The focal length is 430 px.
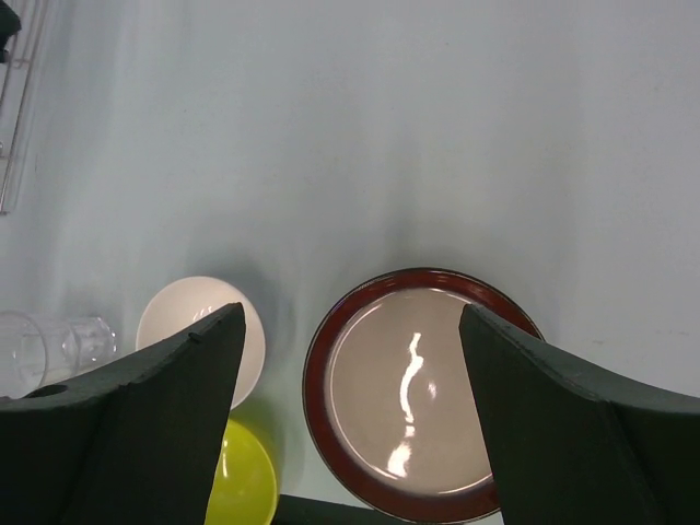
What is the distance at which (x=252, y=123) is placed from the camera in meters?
0.43

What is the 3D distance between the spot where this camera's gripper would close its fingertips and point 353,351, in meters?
0.23

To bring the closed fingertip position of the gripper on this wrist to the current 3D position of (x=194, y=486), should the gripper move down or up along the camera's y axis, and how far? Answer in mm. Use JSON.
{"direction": "down", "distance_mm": 40}

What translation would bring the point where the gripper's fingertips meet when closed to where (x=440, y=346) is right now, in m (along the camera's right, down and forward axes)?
(0.077, 0.058, 0.213)

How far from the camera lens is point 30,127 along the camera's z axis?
0.49m

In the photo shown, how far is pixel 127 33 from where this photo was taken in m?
0.47

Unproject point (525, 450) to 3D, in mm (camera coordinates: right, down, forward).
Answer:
(39, 43, 93)

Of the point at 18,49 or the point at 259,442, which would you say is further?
the point at 18,49

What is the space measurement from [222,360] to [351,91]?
0.34 meters

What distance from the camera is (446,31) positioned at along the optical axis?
39.4 cm

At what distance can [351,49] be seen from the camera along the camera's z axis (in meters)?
0.41

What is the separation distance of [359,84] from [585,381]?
0.38 m

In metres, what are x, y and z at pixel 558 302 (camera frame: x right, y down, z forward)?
(0.173, 0.037, 0.353)

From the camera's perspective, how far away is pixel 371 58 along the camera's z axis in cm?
40.6

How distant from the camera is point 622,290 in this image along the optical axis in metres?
0.34

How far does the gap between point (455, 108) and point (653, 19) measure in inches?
7.04

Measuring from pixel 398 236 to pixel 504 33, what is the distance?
0.21 metres

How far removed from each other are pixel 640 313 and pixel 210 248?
1.275 ft

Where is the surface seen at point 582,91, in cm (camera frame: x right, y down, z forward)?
(20.0, -14.4, 36.4)

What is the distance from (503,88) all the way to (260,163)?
23.6cm

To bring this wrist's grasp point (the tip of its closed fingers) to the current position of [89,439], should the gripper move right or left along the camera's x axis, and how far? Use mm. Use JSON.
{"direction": "left", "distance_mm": 39}

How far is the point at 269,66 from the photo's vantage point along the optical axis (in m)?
0.43

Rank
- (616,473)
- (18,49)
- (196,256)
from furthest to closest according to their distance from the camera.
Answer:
(18,49) > (196,256) > (616,473)

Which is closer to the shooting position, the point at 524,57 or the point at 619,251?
the point at 619,251

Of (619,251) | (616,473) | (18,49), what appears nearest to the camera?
(616,473)

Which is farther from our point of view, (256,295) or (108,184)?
(108,184)

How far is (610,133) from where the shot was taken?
0.36 metres
